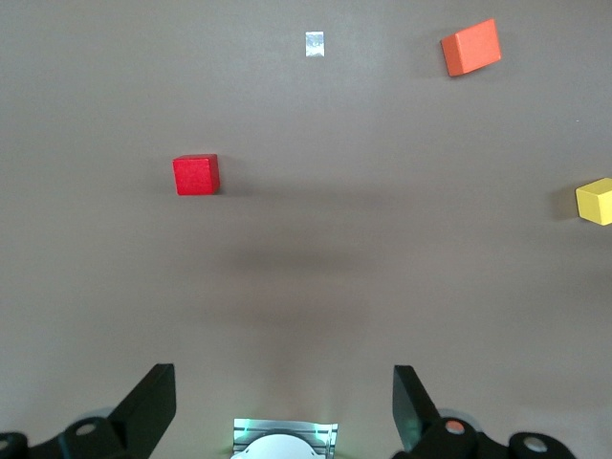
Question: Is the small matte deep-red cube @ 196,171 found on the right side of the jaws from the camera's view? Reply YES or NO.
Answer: NO

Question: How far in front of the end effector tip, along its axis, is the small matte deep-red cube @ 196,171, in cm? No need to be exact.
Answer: Estimated 34 cm.

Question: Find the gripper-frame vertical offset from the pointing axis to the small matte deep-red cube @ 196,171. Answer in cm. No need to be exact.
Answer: The gripper should go 12 cm up.

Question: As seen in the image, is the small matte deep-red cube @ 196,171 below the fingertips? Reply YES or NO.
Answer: NO.

